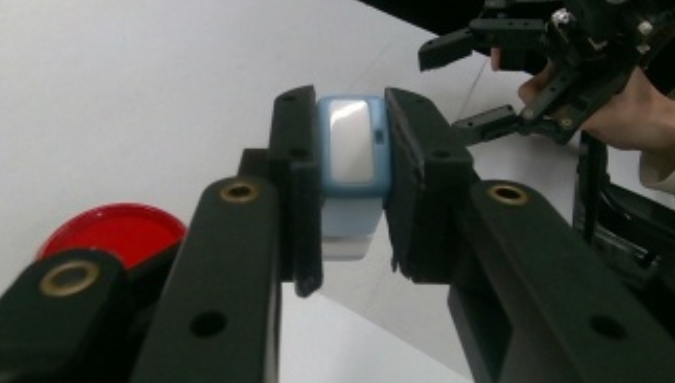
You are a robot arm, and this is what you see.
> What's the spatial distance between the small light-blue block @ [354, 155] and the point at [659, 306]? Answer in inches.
2.4 inches
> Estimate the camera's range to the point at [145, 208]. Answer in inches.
9.5 inches
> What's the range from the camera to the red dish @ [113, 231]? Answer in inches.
9.1 inches
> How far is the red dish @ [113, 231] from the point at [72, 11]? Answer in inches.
9.7 inches
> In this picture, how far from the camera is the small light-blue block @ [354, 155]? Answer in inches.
4.1 inches
